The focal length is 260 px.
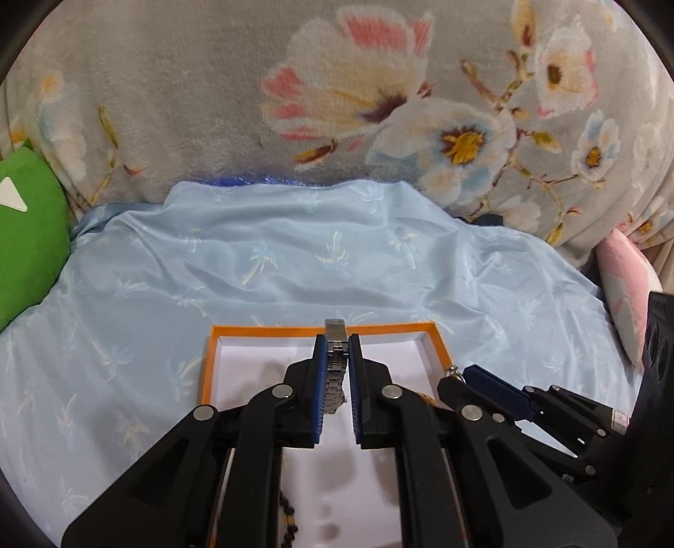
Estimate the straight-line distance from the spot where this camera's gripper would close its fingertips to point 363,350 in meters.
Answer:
0.116

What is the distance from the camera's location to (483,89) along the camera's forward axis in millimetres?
215

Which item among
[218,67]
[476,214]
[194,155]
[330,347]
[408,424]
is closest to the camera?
[408,424]

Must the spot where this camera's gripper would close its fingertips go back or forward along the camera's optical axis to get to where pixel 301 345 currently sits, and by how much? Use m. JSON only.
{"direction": "forward", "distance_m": 0.096}

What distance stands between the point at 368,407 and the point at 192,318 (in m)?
0.219

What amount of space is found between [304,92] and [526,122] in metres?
0.303

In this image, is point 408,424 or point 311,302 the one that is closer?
point 408,424

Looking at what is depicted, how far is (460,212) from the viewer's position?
0.405 m

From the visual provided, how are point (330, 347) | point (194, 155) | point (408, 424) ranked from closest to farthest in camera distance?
point (408, 424), point (330, 347), point (194, 155)

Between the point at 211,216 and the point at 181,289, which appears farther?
the point at 211,216

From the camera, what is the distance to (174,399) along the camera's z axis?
0.167 meters

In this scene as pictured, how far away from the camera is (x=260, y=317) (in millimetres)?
249

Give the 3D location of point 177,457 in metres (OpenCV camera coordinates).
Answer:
(-0.045, 0.051, 0.049)

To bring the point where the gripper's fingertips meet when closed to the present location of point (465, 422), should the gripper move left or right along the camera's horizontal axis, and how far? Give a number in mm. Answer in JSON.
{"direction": "right", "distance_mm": 38}

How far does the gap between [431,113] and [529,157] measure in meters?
0.193

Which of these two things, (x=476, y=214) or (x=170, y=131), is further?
(x=476, y=214)

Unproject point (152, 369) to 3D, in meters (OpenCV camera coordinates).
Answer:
(-0.166, 0.086, 0.178)

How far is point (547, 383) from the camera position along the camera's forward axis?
0.753ft

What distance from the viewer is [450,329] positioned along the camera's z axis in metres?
0.267

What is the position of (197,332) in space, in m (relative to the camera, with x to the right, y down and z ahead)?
(-0.135, 0.057, 0.219)

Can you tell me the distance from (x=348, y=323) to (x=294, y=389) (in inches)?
7.23

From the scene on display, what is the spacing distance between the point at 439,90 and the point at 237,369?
1.182ft

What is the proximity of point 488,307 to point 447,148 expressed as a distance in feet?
0.699

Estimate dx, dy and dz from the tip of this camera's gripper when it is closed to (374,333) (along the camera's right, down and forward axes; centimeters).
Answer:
(3.4, 2.0, 10.2)

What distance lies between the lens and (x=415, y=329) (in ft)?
0.788

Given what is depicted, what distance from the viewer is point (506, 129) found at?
25.9 centimetres

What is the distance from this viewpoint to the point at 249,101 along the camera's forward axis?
0.754 feet
